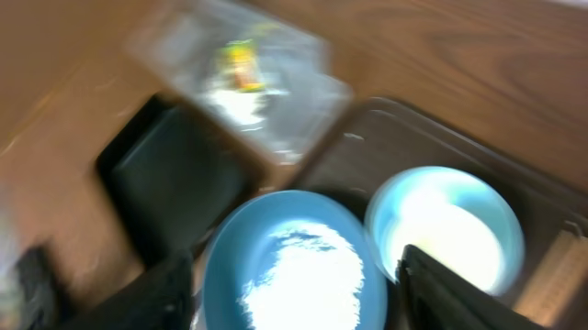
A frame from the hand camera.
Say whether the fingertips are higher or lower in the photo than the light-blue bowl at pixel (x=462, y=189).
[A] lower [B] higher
[A]

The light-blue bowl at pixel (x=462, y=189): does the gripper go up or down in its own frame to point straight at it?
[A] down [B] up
[A]

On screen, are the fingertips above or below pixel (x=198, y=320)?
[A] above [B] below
[A]

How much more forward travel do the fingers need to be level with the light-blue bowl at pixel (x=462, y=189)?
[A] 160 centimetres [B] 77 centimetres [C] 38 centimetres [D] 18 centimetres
[D]

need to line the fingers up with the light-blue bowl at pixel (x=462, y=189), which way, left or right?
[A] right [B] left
[A]

